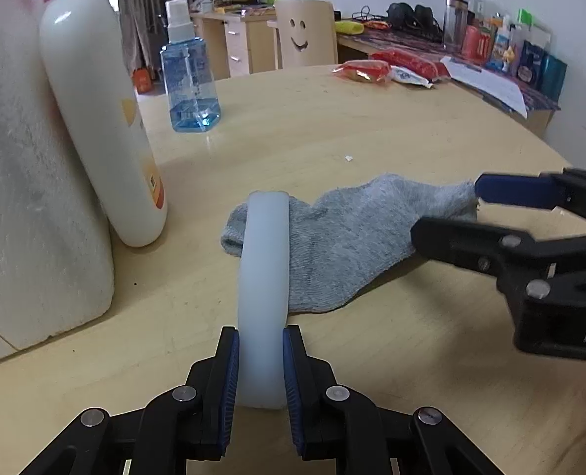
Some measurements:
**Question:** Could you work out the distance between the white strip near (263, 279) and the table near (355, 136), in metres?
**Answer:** 0.18 m

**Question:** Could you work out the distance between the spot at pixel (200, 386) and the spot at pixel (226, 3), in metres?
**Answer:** 2.74 m

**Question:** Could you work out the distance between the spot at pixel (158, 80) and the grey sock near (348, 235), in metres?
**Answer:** 3.32 m

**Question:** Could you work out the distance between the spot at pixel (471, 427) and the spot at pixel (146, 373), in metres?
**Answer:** 0.15 m

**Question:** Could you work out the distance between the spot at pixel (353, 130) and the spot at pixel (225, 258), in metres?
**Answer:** 0.18 m

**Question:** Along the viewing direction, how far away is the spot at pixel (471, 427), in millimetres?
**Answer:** 98 mm

